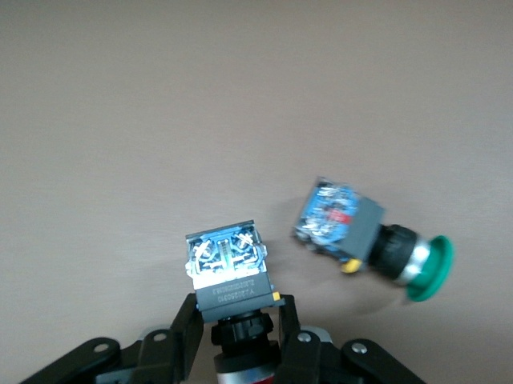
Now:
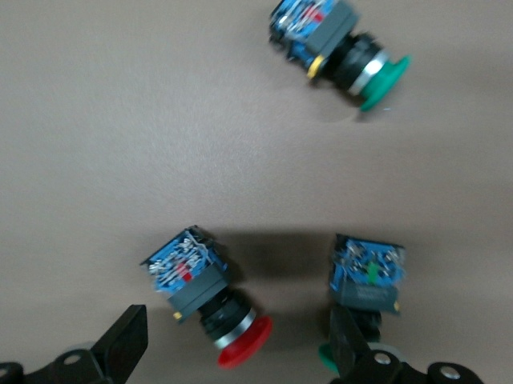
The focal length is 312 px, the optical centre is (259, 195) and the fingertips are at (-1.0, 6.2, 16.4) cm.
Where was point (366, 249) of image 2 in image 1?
out of view
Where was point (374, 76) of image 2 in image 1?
[425, 262]
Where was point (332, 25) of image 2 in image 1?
[361, 225]
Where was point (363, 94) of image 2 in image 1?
[416, 282]
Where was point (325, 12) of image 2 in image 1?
[351, 213]
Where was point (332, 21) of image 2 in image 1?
[360, 221]
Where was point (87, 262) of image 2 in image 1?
out of view
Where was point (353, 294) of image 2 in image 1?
out of view
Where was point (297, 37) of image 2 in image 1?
[327, 242]
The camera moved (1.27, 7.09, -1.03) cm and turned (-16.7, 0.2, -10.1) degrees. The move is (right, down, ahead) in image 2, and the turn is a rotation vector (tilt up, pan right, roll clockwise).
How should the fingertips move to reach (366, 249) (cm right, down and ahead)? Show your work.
Same point in image 1: out of view, so can't triangulate
Depth by eye ≈ 18.3 cm
Right of the camera = (x - centre x) * depth / focal length = (366 - 259) * 18.3 / 312 = 6.3 cm
Down from the camera = (y - centre y) * depth / focal length = (249 - 195) * 18.3 / 312 = 3.2 cm
Offset = (right, down, depth) - fingertips = (6.3, 3.2, 18.3) - (-1.0, 6.2, 16.4) = (7.3, -3.0, 1.9) cm
Between the fingers? no
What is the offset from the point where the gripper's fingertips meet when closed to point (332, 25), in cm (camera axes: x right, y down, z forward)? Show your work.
Same point in image 1: (361, 225)
Lens distortion: small
Corrected for the turn = (361, 225) rotated by (16.7, -0.2, 10.1) degrees = (362, 151)
Shift in y = 151 - 25 = 126 px
Pixels from centre = 151 - 195 = -44 px
Depth = (focal length * move down - pixels from centre * move ahead) / shift = (312 * 7.09 - (-44) * (-1.03)) / 126 = (2212.08 - 45.32) / 126 = 2166.76 / 126 = 17.2 cm
Right of the camera ≈ 4.1 cm
Down from the camera ≈ -9.6 cm
Offset = (right, down, depth) - fingertips = (4.1, -9.6, 17.2) - (-1.0, 6.2, 16.4) = (5.1, -15.8, 0.8) cm
Between the fingers? no
